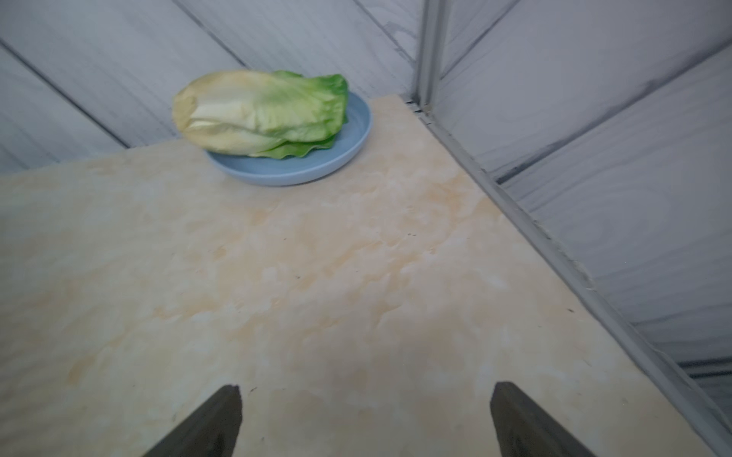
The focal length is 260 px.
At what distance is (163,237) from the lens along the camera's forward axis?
0.235 metres

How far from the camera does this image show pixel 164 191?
0.272m

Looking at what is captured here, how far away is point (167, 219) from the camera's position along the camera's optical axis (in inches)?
9.78

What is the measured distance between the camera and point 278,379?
16.5 cm

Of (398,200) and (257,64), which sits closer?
(398,200)

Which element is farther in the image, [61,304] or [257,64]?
[257,64]

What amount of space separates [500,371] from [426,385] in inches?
1.92

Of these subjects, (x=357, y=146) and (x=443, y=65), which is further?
(x=443, y=65)

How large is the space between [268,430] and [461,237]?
193mm

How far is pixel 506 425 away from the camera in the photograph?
84 millimetres

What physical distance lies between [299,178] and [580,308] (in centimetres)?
24.9

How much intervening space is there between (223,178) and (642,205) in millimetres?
389

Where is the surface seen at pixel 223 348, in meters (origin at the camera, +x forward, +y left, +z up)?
(0.177, 0.096, -0.069)

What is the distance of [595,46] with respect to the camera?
0.693ft

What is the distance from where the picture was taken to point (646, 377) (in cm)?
16.1

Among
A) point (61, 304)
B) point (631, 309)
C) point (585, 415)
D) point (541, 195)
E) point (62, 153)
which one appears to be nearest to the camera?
point (585, 415)

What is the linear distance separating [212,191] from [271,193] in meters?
0.065

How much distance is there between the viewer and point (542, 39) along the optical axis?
0.247 m

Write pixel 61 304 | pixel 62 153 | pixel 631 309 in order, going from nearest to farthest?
1. pixel 61 304
2. pixel 631 309
3. pixel 62 153

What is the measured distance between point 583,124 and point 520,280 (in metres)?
0.153

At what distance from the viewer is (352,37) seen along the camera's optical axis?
328mm

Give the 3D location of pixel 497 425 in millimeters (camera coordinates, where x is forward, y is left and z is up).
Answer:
(90, -48, -61)

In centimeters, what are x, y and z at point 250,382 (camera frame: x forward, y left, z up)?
(16.4, 7.2, -8.5)
